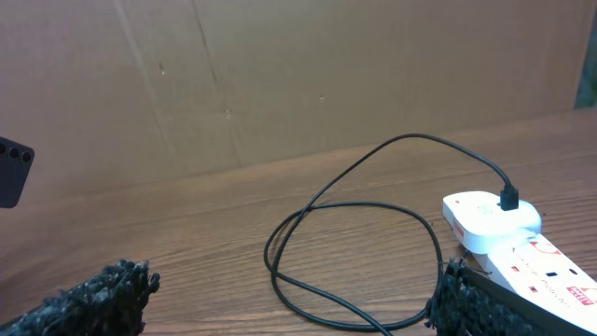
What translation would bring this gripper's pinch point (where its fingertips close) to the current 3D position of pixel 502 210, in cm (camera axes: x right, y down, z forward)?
(19.5, 0.6, 18.8)

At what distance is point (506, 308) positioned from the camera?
2.58 inches

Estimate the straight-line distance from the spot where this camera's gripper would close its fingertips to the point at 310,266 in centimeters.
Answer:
27.2

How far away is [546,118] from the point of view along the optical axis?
0.562 m

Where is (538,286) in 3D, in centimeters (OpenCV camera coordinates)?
(19.9, 9.8, 24.5)

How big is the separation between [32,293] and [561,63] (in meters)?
0.926

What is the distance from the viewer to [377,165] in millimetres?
535

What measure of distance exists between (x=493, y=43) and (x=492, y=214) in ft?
1.306

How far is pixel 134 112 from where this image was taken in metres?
0.621

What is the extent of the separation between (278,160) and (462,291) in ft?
1.889

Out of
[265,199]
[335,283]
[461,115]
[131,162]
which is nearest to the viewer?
[335,283]

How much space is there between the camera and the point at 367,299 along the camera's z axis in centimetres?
29.9

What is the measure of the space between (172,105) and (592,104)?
0.812m

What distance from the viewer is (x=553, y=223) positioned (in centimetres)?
33.4

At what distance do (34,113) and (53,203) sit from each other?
0.705 ft

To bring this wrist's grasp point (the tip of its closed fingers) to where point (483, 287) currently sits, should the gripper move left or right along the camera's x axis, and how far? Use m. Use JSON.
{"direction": "right", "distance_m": 0.047}

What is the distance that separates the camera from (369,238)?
375 mm

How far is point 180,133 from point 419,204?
48.3 cm

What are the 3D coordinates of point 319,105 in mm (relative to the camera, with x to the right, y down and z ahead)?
(46, -121, 595)

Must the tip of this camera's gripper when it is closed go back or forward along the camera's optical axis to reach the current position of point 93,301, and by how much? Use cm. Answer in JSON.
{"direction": "back", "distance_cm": 2.5}

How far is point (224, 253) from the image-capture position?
40.8cm

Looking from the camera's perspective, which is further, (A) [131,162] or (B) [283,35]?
(A) [131,162]

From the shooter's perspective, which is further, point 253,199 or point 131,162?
point 131,162

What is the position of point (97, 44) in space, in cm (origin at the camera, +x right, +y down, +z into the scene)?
(-37.5, -23.1, 56.6)

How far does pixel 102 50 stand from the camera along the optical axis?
57.2cm

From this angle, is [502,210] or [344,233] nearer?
[502,210]

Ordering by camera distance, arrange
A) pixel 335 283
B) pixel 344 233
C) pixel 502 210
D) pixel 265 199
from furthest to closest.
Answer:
pixel 265 199
pixel 344 233
pixel 335 283
pixel 502 210
